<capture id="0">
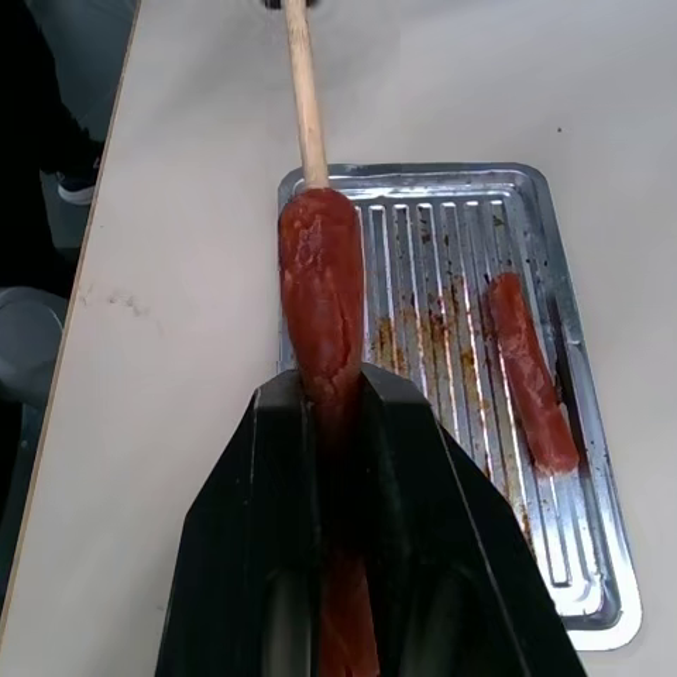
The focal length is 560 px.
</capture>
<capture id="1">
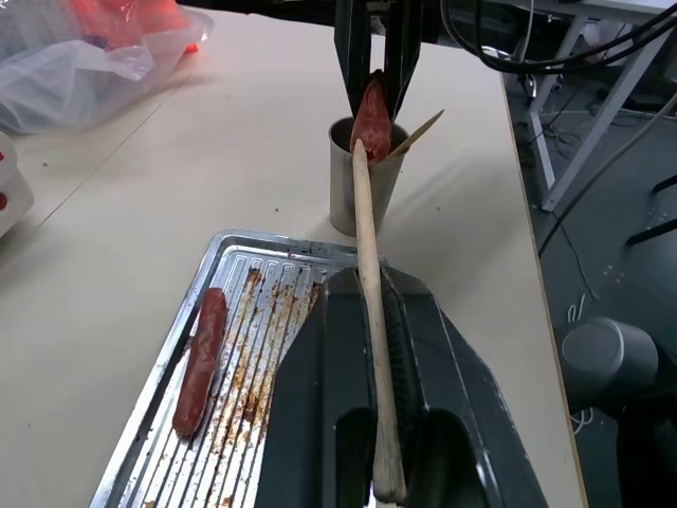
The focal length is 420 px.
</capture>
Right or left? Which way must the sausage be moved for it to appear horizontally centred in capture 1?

right

